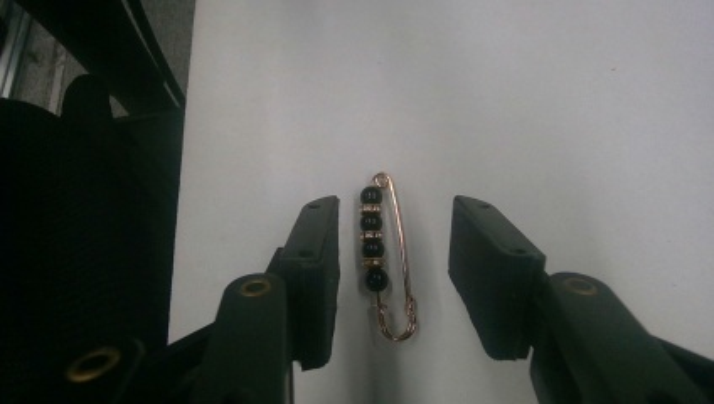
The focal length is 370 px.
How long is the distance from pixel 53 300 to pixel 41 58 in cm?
117.1

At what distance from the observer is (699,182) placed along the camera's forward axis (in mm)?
131

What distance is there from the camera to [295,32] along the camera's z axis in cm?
15.2

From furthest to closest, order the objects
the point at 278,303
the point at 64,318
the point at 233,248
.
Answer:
the point at 64,318 > the point at 233,248 > the point at 278,303

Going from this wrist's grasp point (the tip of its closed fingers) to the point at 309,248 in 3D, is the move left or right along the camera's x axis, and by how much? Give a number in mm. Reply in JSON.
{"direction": "left", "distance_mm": 19}

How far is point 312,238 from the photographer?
0.266 ft

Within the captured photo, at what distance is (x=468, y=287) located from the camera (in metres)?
0.09

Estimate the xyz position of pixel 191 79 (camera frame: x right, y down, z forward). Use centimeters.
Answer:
(-6.6, -4.9, 14.6)

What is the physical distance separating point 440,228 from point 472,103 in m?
0.05

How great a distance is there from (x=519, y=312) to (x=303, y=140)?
9.5 centimetres

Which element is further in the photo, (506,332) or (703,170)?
(703,170)

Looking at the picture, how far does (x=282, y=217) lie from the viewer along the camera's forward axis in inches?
5.09

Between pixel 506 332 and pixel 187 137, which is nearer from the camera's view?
pixel 506 332

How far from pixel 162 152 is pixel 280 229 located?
16.4 centimetres

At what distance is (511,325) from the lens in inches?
2.85

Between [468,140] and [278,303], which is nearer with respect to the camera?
[278,303]

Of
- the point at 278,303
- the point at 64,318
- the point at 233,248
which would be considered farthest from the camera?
the point at 64,318

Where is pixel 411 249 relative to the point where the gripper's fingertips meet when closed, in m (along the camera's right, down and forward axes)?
(0.010, 0.010, 0.013)

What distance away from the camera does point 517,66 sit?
146 mm

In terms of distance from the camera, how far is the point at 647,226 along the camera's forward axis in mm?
127

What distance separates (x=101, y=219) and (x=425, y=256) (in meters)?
0.16

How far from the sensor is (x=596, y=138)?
136mm

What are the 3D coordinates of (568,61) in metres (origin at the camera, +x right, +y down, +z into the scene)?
(0.085, -0.056, 0.146)

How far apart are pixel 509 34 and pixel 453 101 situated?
40mm

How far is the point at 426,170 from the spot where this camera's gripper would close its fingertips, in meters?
0.03

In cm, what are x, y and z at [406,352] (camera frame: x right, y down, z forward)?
(1.6, 4.8, 11.6)

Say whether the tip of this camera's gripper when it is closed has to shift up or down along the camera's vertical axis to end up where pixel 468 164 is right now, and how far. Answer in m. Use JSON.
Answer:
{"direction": "up", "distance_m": 0.020}
